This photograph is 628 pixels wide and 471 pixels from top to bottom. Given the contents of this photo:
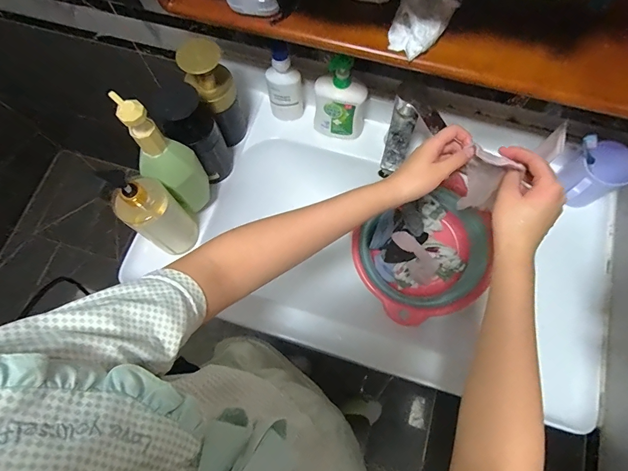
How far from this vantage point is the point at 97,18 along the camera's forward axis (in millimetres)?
820

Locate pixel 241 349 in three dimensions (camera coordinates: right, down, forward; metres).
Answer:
(-0.115, 0.182, 0.576)

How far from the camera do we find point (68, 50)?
94.8 centimetres

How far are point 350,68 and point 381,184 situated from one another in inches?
11.72

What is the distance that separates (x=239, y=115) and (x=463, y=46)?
0.414m

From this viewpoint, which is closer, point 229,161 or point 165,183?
point 165,183

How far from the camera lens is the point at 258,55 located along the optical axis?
0.766m

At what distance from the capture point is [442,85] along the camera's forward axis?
661mm

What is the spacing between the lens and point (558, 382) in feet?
2.035

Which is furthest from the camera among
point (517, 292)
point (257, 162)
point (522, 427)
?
point (257, 162)

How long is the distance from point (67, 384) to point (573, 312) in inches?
29.58

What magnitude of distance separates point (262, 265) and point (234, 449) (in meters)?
0.169

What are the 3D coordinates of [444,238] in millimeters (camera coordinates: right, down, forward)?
(287, 6, 800)

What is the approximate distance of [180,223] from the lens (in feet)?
1.976

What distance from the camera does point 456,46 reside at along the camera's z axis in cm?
48.1

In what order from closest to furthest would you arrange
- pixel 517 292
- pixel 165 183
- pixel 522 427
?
pixel 522 427, pixel 517 292, pixel 165 183

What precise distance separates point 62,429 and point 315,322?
47.2 centimetres

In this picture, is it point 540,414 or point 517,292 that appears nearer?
point 540,414

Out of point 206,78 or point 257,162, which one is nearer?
point 206,78

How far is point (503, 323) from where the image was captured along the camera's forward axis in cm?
34.6

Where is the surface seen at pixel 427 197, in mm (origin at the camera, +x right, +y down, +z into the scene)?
(235, -78, 748)

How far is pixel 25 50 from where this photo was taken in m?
0.943

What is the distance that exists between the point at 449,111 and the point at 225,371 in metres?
0.618
